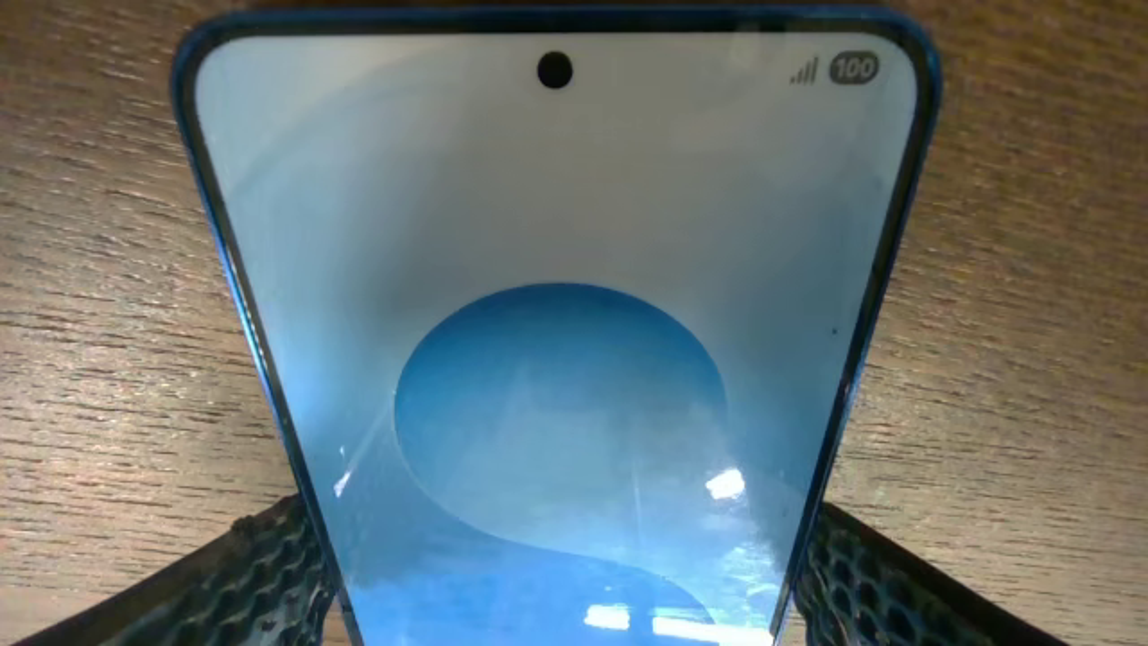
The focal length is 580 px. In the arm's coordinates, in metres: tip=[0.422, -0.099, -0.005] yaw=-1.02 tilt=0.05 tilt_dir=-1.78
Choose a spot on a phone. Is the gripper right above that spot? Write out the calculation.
Phone: pixel (560, 205)
Spot straight below the gripper: (569, 530)
Gap right in the image ≈ -0.001 m
Gap up in the image ≈ 0.056 m
Image right, in the arm's axes = (cos(yaw), sin(yaw)) = (cos(-1.02), sin(-1.02)) = (0.523, -0.852)
Image up, in the arm's axes = (-sin(yaw), cos(yaw)) = (0.852, 0.523)
Move = gap right * image right + gap up * image up = -0.001 * (0.523, -0.852) + 0.056 * (0.852, 0.523) = (0.047, 0.030) m
New position = tip + move = (0.422, -0.099) + (0.047, 0.030) = (0.469, -0.069) m
Length of the move = sqrt(0.047^2 + 0.030^2) = 0.056 m
Lined up (within 0.02 m)? 0.056 >= 0.02, so no
